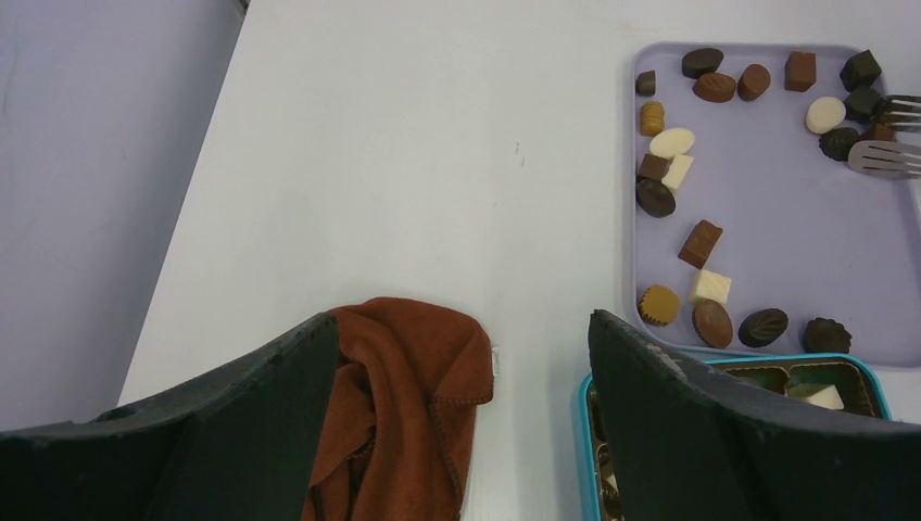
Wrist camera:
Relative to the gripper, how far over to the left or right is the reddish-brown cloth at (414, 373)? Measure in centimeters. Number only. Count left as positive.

+3.9

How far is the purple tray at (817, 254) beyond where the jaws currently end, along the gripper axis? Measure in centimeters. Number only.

15.9

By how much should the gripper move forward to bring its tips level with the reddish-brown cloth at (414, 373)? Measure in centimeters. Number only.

8.4

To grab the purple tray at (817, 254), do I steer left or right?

right

